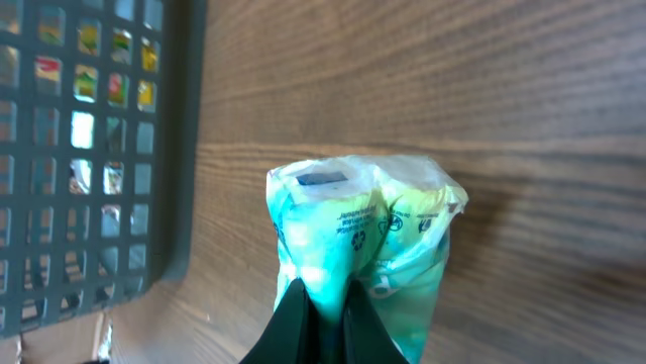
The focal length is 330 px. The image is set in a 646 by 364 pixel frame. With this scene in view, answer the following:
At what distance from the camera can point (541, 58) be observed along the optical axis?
0.396ft

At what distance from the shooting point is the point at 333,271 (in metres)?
0.077

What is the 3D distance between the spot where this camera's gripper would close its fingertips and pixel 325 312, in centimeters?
1.6

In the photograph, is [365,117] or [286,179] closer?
[286,179]

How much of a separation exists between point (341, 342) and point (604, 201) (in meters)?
0.097

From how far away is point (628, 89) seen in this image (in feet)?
0.339

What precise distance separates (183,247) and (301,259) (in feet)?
0.964

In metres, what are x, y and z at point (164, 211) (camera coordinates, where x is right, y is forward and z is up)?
(-0.150, 0.306, -0.027)

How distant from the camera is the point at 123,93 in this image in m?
0.270

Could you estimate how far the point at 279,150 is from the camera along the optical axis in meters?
0.235

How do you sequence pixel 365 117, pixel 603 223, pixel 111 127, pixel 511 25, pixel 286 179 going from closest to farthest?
1. pixel 286 179
2. pixel 603 223
3. pixel 511 25
4. pixel 365 117
5. pixel 111 127

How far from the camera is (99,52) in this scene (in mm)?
255

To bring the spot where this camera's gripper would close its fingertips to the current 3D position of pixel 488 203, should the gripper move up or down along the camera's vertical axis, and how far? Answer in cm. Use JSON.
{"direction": "up", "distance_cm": 2.5}

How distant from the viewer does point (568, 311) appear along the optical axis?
11.2 cm

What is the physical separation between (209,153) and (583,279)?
11.41 inches

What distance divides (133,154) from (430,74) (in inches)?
9.81

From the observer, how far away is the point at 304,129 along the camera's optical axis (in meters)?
0.215

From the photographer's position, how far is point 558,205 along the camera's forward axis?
11.5 cm

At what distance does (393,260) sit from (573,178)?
7.4 cm

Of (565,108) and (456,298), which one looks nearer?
(565,108)

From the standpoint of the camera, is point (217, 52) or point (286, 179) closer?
point (286, 179)

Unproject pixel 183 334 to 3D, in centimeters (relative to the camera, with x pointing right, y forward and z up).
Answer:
(-14.9, 34.4, -16.0)

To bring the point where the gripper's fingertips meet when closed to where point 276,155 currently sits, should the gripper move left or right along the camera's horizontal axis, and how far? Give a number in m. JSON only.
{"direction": "left", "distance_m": 0.033}

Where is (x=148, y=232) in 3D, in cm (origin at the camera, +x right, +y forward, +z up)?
(-15.7, 29.3, -4.4)

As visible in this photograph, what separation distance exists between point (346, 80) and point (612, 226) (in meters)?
0.138

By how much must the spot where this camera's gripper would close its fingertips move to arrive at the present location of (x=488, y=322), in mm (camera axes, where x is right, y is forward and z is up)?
(67, 35, -22)

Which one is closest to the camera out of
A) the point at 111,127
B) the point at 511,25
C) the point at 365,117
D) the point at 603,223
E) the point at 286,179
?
the point at 286,179
